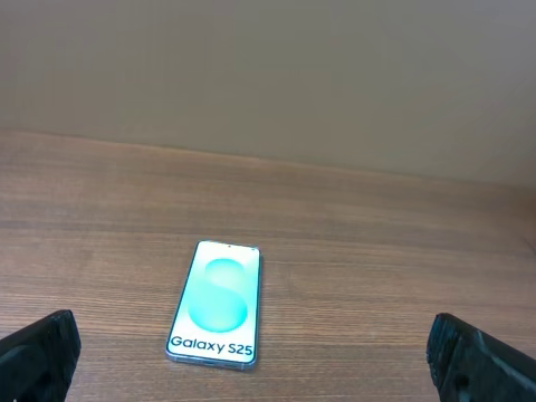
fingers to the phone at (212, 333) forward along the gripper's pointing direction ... 143 mm
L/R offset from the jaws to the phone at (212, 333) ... left 37 mm
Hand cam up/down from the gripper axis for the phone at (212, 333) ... down
